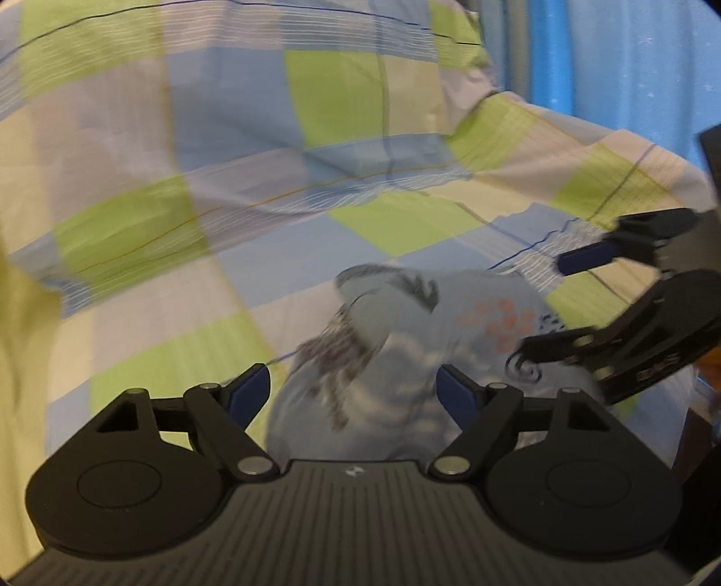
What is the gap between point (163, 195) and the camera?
0.31 metres

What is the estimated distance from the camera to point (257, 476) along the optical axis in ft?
0.19

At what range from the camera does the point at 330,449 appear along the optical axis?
145 mm

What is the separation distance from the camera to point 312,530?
44mm

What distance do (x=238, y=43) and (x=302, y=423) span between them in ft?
1.27

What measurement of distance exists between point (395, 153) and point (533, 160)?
0.792ft

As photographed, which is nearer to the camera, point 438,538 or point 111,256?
point 438,538

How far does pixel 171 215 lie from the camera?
33.1 cm

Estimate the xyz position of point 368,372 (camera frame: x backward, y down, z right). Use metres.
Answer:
(-0.153, 0.039, 0.006)

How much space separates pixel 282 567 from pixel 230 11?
1.472 ft

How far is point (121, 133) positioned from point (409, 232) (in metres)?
0.35

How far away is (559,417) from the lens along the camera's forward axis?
7.2 centimetres

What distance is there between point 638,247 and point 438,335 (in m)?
0.15

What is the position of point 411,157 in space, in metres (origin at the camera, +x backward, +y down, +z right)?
(-0.556, -0.229, 0.098)

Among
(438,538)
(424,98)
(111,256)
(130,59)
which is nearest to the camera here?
(438,538)

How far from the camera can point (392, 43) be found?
0.43 metres

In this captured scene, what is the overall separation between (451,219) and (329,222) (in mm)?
165

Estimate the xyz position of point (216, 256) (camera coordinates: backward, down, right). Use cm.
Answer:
(-37.4, -3.8, -16.4)

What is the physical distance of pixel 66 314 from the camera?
290mm

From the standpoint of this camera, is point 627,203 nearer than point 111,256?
No

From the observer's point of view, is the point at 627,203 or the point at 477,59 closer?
the point at 627,203

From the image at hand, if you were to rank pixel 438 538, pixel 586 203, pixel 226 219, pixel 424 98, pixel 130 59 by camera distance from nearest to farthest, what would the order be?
pixel 438 538, pixel 130 59, pixel 226 219, pixel 586 203, pixel 424 98

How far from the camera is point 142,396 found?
0.271ft
